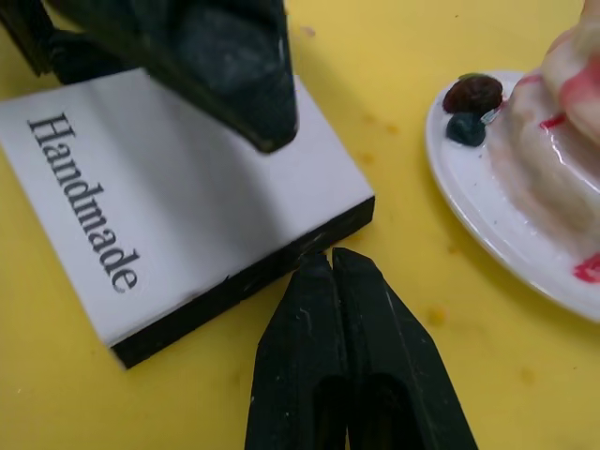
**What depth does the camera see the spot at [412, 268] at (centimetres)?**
12.2

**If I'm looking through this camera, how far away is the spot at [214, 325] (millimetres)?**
103

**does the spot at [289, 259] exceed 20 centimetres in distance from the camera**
no

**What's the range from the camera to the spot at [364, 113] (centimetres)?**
16.0

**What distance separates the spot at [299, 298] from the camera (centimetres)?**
7.4

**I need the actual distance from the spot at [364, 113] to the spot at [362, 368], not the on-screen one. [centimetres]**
12.4

